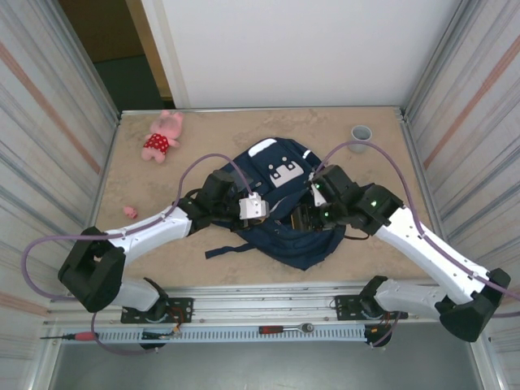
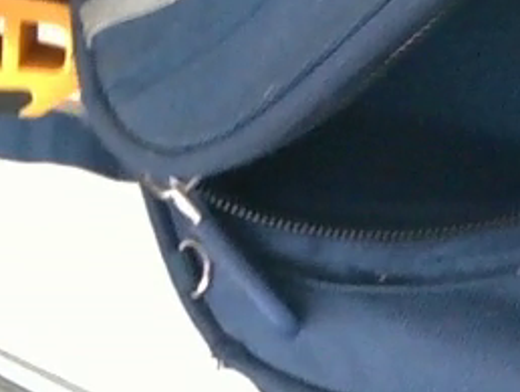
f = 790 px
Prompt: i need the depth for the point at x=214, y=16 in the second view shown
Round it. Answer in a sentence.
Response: The estimated depth of the point at x=214, y=16 in the second view shown from the camera is 0.16 meters.

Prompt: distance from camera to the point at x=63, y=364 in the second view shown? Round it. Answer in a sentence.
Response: Relative to the camera, the point at x=63, y=364 in the second view shown sits at a depth of 0.37 meters.

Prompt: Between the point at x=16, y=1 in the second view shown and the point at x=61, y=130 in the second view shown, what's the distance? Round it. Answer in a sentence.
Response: Taking depth into account, the point at x=16, y=1 in the second view shown and the point at x=61, y=130 in the second view shown are 0.19 meters apart.

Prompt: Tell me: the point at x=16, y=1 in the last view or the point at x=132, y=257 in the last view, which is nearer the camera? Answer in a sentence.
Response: Of the point at x=16, y=1 in the last view and the point at x=132, y=257 in the last view, the shallower in depth is the point at x=16, y=1 in the last view.

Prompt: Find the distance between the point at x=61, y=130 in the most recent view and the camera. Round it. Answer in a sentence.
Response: The point at x=61, y=130 in the most recent view has a depth from the camera of 0.36 meters.

